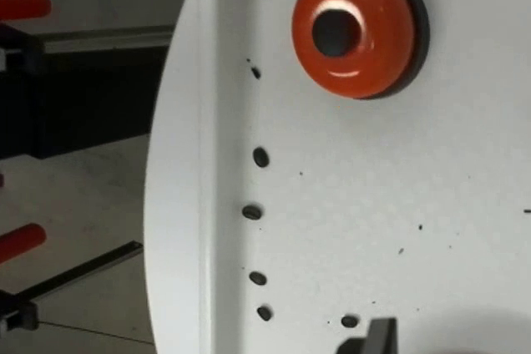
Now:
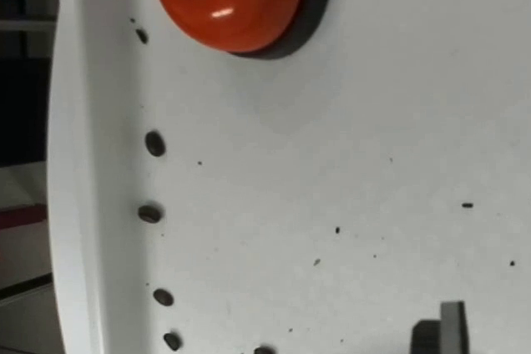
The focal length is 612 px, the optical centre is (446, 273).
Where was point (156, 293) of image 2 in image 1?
[251, 275]
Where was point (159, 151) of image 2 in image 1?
[264, 163]
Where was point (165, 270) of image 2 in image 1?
[261, 257]
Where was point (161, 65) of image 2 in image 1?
[270, 96]
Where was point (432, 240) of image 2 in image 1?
[497, 235]
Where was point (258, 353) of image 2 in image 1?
[345, 320]
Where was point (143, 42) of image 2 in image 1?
[256, 78]
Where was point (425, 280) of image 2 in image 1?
[490, 264]
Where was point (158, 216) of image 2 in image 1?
[259, 214]
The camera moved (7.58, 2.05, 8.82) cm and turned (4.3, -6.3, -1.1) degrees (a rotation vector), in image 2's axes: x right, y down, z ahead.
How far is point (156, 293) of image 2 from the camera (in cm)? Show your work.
Same point in image 1: (251, 275)
Lens distortion: small
With the camera's turn undone = (251, 275) rotated by (-4.3, 6.3, 1.1) degrees = (322, 317)
Disparity in x = 322 - 156 = 166 px
Pixels from centre = 322 - 446 = -124 px
Depth = (focal length * move right - pixels from centre * move ahead) / disparity = (612 * 7.58 - (-124) * 8.82) / 166 = (4638.96 - (-1093.68)) / 166 = 5732.64 / 166 = 34.5 cm
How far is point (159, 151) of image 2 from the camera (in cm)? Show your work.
Same point in image 1: (264, 163)
Lens distortion: small
With the camera's turn undone = (264, 163) rotated by (-4.3, 6.3, 1.1) degrees = (338, 209)
Disparity in x = 338 - 159 = 179 px
Pixels from centre = 338 - 446 = -108 px
Depth = (focal length * move right - pixels from centre * move ahead) / disparity = (612 * 7.58 - (-108) * 8.82) / 179 = (4638.96 - (-952.56)) / 179 = 5591.52 / 179 = 31.2 cm
